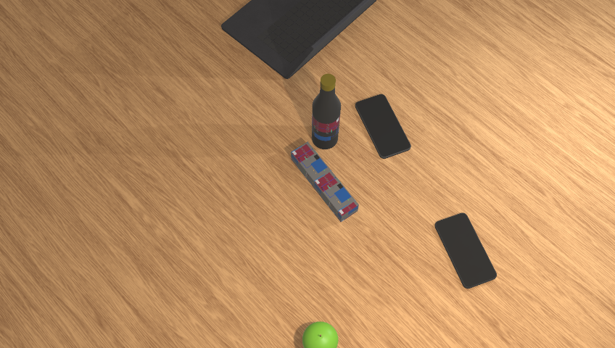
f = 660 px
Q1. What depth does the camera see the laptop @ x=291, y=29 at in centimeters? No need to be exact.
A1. around 161 cm

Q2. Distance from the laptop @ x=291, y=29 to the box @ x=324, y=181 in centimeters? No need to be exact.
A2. around 43 cm

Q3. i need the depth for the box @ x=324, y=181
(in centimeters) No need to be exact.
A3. around 141 cm

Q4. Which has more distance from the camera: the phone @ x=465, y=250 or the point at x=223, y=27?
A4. the point at x=223, y=27

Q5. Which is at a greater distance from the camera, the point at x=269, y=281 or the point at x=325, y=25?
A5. the point at x=325, y=25

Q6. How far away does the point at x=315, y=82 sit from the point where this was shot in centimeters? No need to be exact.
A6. around 156 cm

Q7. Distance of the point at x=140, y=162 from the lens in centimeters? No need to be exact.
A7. around 146 cm

